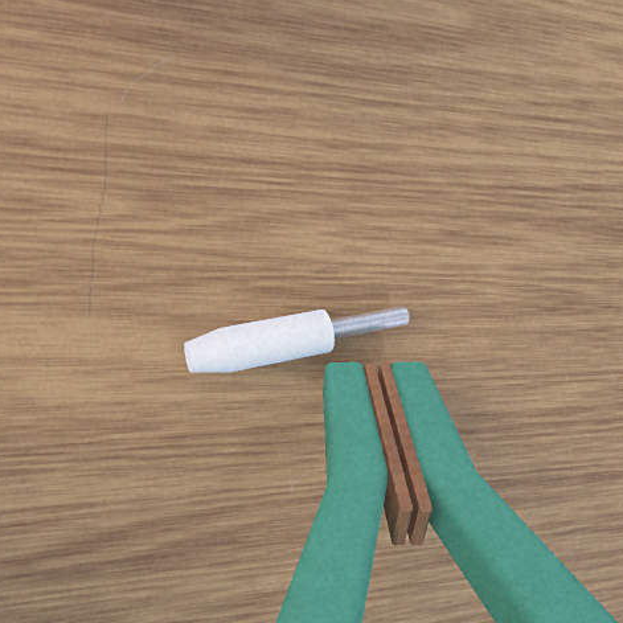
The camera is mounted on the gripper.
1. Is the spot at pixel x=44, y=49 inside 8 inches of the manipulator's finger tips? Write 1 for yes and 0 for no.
1
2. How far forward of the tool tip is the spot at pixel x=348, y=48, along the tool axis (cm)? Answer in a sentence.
The forward distance from the fingertips along the tool axis to the spot at pixel x=348, y=48 is 2.9 centimetres.
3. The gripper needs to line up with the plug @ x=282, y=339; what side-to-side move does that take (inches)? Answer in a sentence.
To line the gripper up with the plug @ x=282, y=339, it needs to move 0.7 inches left.
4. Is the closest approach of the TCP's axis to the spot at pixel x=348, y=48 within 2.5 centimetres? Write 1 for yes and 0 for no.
0
